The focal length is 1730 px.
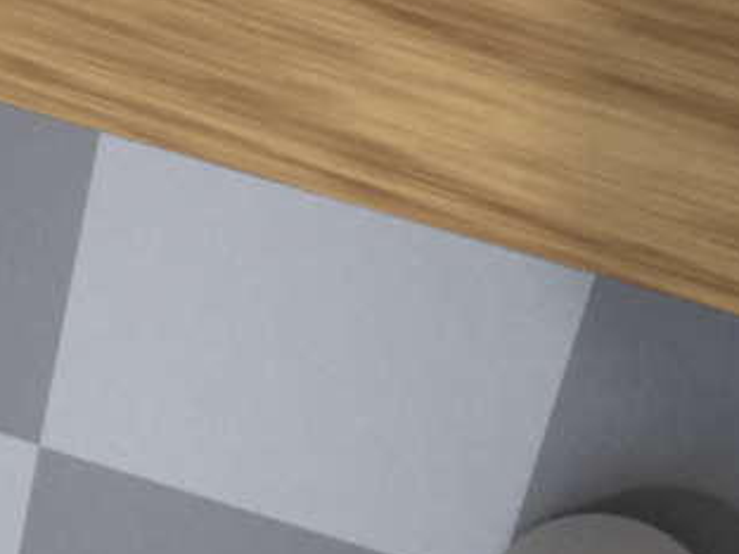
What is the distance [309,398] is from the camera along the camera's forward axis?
20.0cm

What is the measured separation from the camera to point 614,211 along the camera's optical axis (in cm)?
18.7

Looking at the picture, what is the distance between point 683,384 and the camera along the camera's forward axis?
0.192 m

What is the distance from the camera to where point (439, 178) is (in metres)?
0.189

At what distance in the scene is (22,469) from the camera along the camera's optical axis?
210 millimetres

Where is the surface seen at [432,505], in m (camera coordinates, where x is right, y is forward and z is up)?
(0.007, 0.202, -0.027)

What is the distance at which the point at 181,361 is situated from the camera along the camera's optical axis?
7.92 inches

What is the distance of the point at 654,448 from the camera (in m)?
0.195

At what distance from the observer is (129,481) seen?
0.682 feet

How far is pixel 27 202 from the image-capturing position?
0.198 meters
